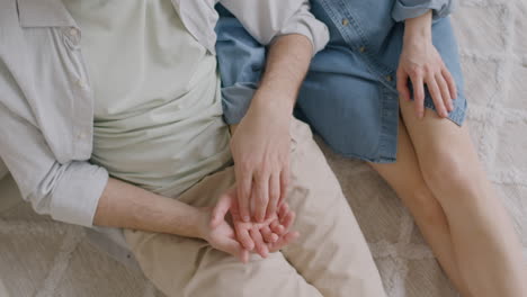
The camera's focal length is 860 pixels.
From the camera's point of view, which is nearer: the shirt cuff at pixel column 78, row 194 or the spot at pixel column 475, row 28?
the shirt cuff at pixel column 78, row 194
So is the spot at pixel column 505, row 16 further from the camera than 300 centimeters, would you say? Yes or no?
no
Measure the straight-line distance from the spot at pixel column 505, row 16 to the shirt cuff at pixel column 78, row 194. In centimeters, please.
115.1 centimeters
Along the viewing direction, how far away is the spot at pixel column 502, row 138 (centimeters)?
194.7 centimeters
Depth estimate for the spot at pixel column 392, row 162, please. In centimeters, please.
180.8 centimeters
